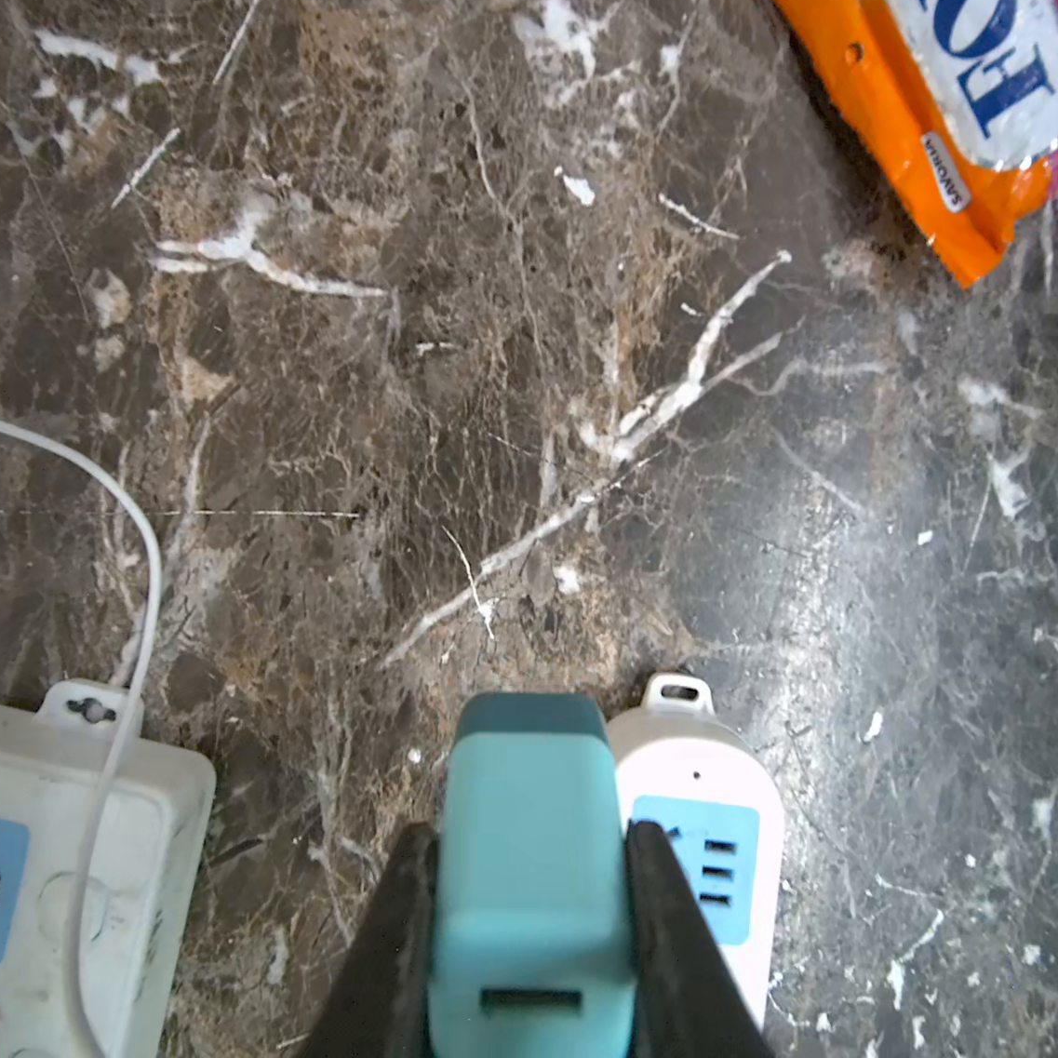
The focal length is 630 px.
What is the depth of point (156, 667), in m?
0.188
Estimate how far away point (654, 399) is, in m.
0.194
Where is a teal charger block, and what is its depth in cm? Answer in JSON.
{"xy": [533, 947], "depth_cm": 7.3}
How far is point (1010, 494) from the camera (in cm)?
19.7
